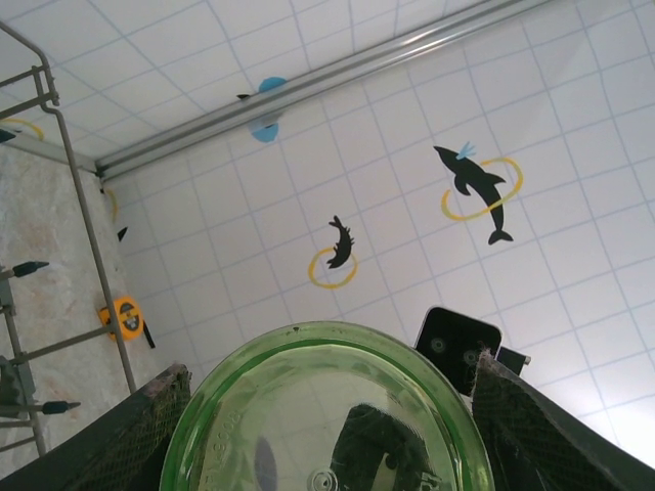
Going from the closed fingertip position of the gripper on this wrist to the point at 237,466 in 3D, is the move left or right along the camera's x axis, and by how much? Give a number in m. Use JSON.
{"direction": "left", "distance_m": 0.019}

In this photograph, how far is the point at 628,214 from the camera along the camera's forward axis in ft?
2.010

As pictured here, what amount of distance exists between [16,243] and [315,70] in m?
0.469

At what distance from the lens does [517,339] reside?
0.624m

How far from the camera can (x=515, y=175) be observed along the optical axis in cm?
62.9

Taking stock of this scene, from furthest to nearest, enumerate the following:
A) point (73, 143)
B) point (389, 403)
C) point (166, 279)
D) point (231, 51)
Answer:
point (166, 279)
point (73, 143)
point (231, 51)
point (389, 403)

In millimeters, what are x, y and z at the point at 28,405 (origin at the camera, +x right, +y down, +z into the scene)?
(-212, 112, 282)

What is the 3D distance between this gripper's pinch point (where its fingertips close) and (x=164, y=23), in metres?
0.466

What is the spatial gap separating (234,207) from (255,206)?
3.5 centimetres

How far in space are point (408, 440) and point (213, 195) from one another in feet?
2.098

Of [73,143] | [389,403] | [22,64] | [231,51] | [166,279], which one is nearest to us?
[389,403]

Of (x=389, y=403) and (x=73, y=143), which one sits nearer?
(x=389, y=403)

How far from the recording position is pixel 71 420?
1.357ft

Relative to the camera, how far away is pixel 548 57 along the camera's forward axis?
62.7 centimetres

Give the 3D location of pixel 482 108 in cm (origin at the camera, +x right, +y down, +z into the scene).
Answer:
(24.9, -22.1, 63.5)

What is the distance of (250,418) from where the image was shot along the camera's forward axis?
0.279ft

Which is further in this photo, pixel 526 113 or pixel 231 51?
pixel 526 113

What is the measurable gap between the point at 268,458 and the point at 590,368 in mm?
693

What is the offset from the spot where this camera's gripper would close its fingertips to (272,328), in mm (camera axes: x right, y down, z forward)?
(-89, 101, 563)

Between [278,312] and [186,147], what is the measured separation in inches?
12.38

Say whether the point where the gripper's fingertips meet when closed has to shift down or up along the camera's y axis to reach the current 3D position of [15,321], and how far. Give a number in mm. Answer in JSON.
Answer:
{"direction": "down", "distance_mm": 41}

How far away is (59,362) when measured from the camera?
1.394ft

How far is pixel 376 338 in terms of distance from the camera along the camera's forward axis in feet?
0.302

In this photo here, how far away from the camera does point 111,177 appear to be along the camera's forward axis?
26.60 inches

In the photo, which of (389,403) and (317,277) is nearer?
(389,403)

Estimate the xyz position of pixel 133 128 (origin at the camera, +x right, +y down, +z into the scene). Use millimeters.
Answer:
(-296, -183, 611)

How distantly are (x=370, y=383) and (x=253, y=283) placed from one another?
590mm
